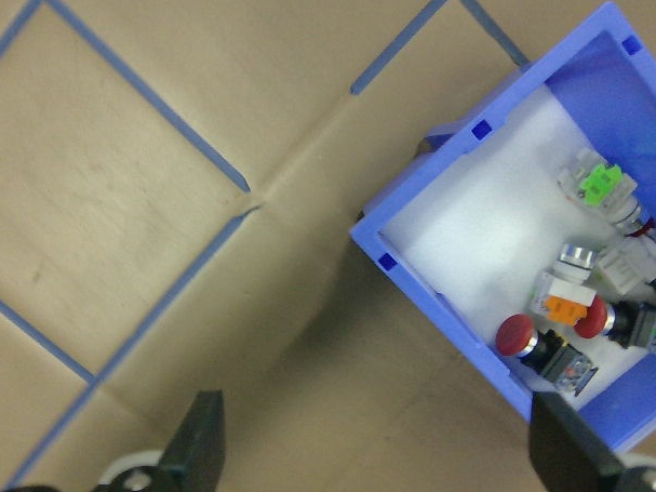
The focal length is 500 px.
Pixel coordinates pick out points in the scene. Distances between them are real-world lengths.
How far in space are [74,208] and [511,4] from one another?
0.41 metres

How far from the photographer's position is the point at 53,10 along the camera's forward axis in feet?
1.34

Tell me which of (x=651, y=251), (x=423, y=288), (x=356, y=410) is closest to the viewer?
(x=423, y=288)

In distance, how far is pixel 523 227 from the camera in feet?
1.42

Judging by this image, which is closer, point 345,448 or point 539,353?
point 539,353

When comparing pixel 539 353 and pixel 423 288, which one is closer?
pixel 423 288

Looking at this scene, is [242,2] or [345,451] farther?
[345,451]

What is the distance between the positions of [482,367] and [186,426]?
0.24 meters

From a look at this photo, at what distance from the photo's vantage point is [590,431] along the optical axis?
11.8 centimetres

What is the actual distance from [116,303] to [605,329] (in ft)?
1.39

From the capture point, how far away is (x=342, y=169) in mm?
432

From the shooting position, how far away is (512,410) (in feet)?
1.56

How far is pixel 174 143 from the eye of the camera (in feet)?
1.41

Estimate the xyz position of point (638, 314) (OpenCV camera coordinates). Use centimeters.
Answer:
(25.5, 5.6, 41.2)

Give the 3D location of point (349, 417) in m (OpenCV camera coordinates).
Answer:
(0.021, 0.164, 0.478)

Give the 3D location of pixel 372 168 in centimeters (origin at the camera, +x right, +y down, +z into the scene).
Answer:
(3.8, -6.7, 43.2)

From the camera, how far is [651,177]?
369mm

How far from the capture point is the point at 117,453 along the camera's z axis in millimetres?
487

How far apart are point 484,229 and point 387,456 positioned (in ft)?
0.78

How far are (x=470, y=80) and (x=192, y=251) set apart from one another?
0.28m

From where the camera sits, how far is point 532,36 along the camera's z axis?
16.13 inches

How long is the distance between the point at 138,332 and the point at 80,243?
0.314 feet

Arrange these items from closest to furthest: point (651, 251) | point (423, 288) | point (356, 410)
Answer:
1. point (423, 288)
2. point (651, 251)
3. point (356, 410)
